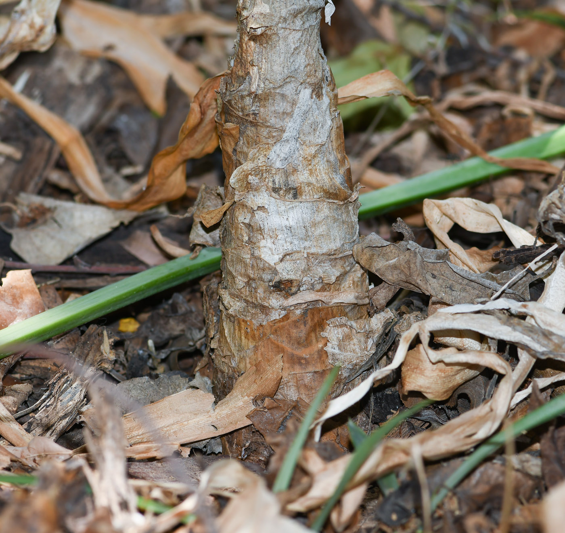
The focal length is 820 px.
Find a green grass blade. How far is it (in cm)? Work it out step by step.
Pixel: (303, 435)
Endpoints: (275, 491), (334, 367)
Apparent size = √((334 − 275)² + (491 − 367)²) = 137 px
True size ≈ 3.6 cm
Distance = focal length × true size ÷ apparent size = 820 × 3.6 ÷ 137 = 21.5 cm
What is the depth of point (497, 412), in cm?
23.2
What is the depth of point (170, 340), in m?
0.314
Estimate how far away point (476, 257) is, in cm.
28.8
